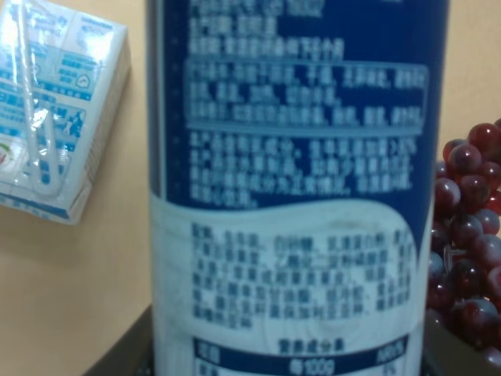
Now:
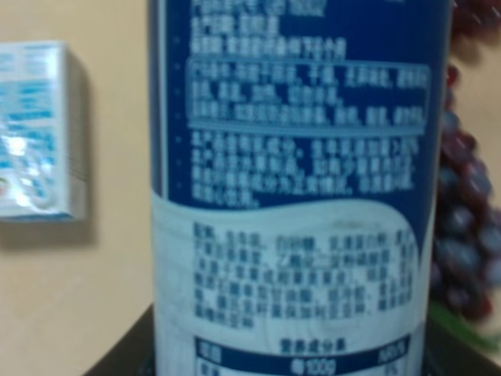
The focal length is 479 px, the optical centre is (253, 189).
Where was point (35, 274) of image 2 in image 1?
out of view
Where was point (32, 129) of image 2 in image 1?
[62, 105]
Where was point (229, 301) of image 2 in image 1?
moved
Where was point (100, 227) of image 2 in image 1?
[89, 238]
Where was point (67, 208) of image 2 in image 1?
[67, 207]
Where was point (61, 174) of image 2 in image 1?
[76, 166]
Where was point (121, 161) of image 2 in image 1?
[136, 174]
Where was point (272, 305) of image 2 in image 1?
moved
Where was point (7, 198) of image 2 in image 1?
[5, 171]
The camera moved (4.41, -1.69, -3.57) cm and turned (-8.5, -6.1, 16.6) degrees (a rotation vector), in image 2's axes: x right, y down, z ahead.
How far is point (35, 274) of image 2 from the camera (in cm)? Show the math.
Match in image 1: out of view, so can't triangulate
Depth by eye ≈ 31.4 cm
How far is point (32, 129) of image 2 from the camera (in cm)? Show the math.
Match in image 1: (62, 105)
Lens distortion: small
With the camera's turn undone = (62, 105) rotated by (8.5, 6.1, -16.6) degrees = (88, 86)
Disparity in x = 88 − 32 = 56 px
Pixels from centre = 88 − 253 = -165 px
Depth = (focal length × move right − pixels from centre × move ahead) / disparity = (479 × 4.41 − (-165) × (-3.57)) / 56 = (2112.39 − 589.05) / 56 = 1523.34 / 56 = 27.2 cm
